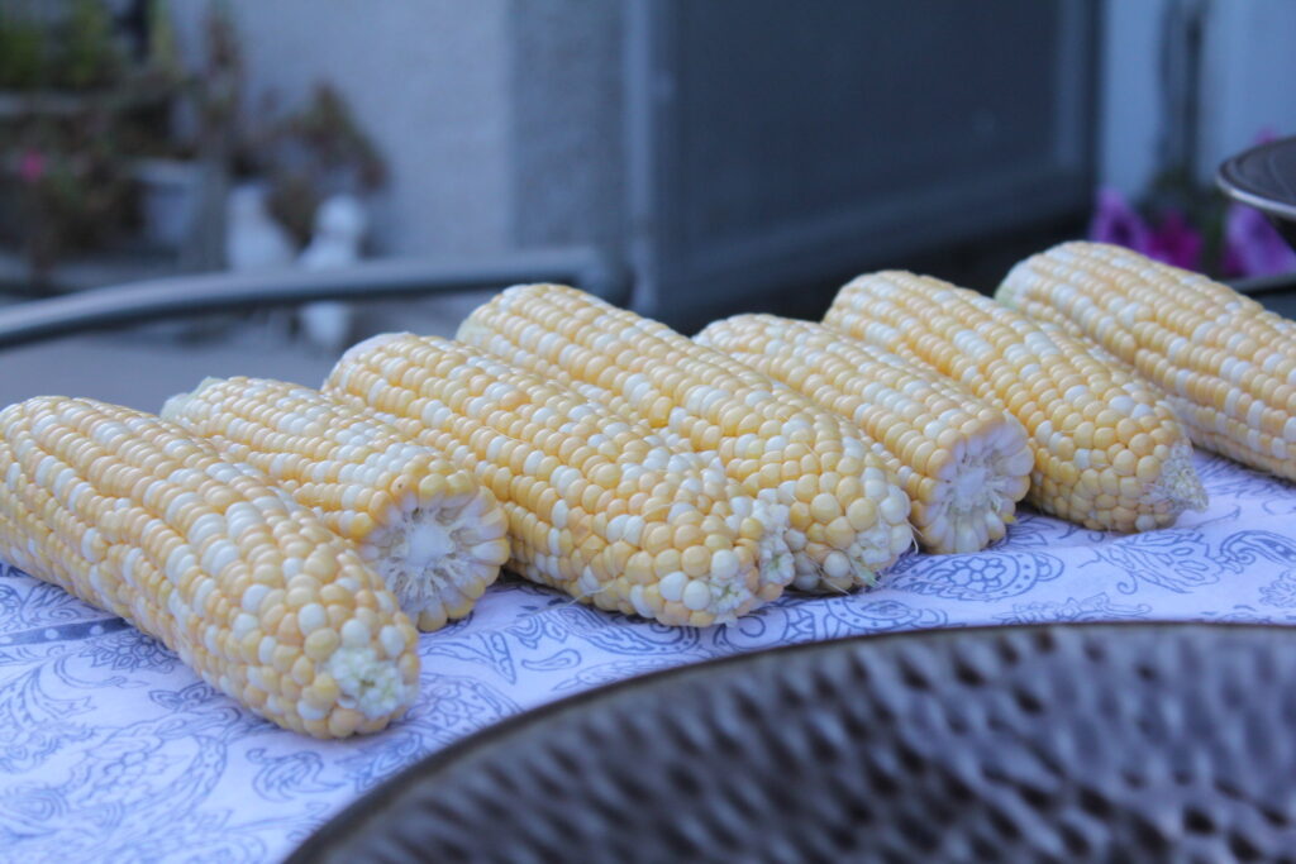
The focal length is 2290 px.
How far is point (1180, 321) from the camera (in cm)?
80.0
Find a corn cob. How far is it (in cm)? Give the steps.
Pixel: (581, 482)
Opposite edges: (352, 349), (771, 598)
Apparent span = √((771 − 352)² + (598 − 349)²) = 487 px
Actual span ≈ 14.5 cm
Distance = focal length × actual span ÷ apparent span = 2290 × 14.5 ÷ 487 = 68.2 cm
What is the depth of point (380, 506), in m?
0.646
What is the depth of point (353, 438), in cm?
67.5
